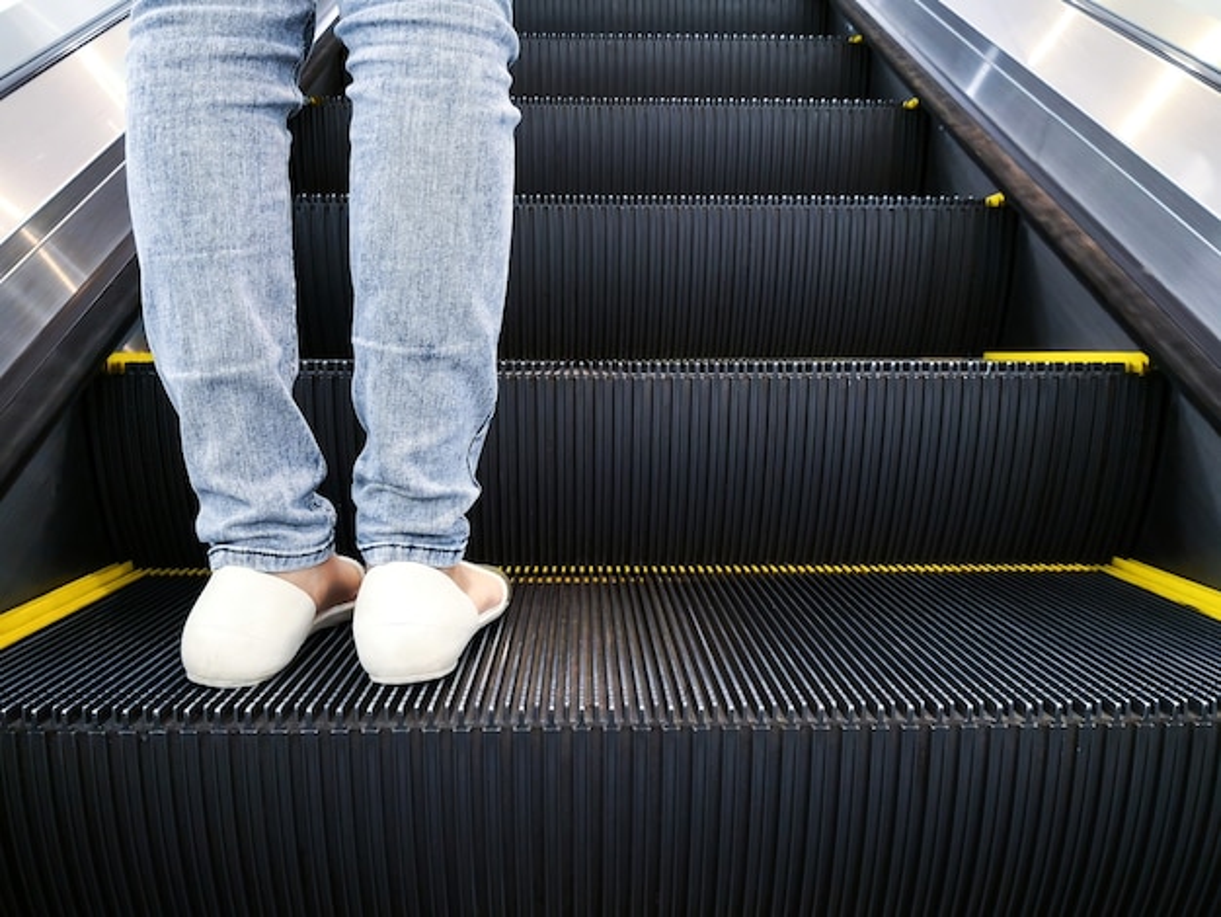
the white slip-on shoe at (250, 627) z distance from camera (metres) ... 0.963
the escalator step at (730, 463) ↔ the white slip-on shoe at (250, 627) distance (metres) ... 0.525
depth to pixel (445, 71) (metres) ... 0.918
